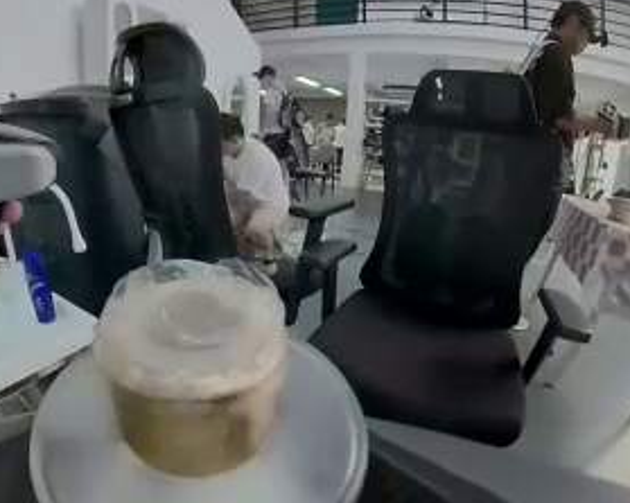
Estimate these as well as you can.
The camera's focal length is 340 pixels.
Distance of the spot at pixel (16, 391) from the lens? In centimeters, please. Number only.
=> 48.2
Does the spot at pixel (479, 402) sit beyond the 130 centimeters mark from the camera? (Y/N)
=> N.
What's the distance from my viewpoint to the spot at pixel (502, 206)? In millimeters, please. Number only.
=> 990
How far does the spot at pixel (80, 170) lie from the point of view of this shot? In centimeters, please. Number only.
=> 89.6
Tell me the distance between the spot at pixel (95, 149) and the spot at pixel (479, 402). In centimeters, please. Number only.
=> 125.6
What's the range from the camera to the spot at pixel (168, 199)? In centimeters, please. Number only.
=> 82.8
